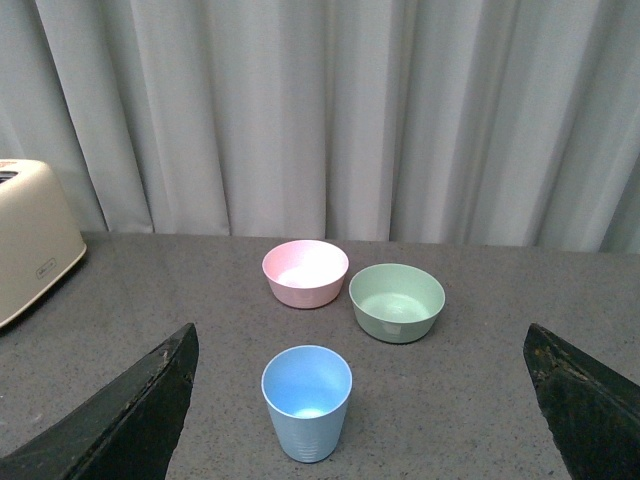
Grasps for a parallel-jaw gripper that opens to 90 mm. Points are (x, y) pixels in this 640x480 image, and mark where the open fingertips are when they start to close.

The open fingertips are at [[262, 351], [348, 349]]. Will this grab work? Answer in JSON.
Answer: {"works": false, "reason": "misses"}

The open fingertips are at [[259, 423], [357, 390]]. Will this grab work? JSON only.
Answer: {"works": true}

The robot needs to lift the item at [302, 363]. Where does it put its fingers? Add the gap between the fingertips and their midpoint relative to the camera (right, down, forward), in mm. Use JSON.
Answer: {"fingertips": [[255, 400], [358, 396]], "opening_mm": 90, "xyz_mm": [-11, 135, 349]}

